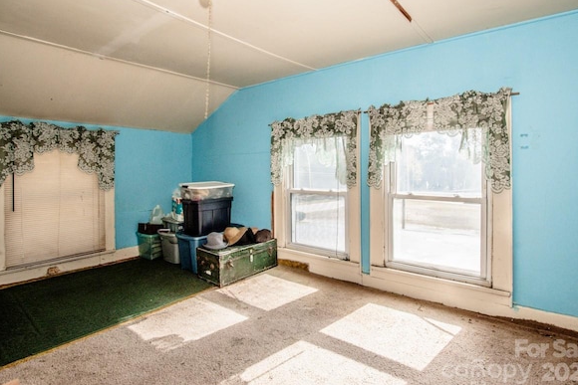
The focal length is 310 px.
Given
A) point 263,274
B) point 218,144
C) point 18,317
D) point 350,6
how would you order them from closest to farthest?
point 350,6 → point 18,317 → point 263,274 → point 218,144

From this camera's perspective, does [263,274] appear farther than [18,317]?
Yes

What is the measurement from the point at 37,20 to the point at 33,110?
1709mm

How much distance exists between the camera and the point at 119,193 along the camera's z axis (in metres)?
4.70

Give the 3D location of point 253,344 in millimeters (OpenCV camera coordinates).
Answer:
(-268, 1168, 2381)

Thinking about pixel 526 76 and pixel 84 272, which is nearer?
pixel 526 76

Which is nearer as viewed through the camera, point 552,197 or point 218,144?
point 552,197

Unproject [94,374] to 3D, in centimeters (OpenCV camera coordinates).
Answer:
(-128, 120, 208)

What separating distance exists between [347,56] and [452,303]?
9.06 ft

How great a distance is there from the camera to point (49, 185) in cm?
410

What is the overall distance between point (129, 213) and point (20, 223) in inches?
49.3

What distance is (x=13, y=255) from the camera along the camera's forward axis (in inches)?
152

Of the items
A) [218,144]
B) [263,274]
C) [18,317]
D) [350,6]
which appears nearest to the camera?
[350,6]

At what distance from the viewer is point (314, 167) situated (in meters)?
3.93

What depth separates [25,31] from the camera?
269 centimetres

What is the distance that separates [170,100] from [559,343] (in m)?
4.99

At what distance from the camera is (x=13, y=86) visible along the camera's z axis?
3317 millimetres

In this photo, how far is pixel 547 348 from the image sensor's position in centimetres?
223

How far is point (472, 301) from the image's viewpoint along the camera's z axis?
2781 millimetres

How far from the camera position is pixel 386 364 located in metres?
2.10

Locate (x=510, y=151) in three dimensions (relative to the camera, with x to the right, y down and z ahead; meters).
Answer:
(1.90, -0.35, 2.53)

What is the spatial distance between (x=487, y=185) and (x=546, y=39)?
1.26 meters

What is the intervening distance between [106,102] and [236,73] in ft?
5.76
